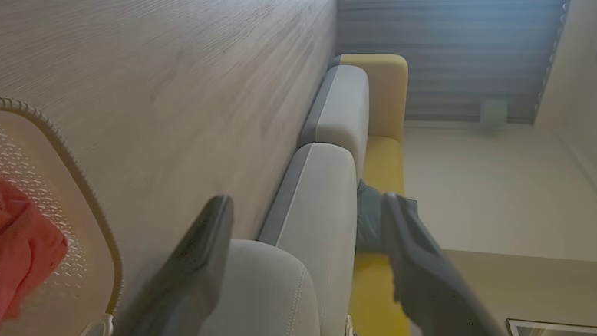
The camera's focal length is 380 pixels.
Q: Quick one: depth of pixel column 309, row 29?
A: 218 centimeters
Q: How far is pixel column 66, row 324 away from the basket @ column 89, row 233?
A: 11 centimeters
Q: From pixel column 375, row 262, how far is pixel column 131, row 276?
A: 145 centimeters
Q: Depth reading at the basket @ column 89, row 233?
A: 46 centimeters
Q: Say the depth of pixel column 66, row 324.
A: 46 centimeters
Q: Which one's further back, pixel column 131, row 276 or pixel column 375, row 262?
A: pixel column 375, row 262
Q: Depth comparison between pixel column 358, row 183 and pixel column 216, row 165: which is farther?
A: pixel column 358, row 183
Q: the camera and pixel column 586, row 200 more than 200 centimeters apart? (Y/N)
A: Y
